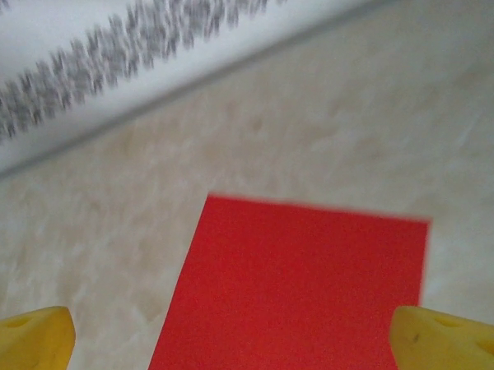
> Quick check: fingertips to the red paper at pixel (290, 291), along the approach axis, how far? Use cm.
12.9 centimetres from the fingertips.
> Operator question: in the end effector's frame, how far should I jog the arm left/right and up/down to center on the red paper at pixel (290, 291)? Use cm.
It's 4.7 centimetres to the right and 10.2 centimetres down.
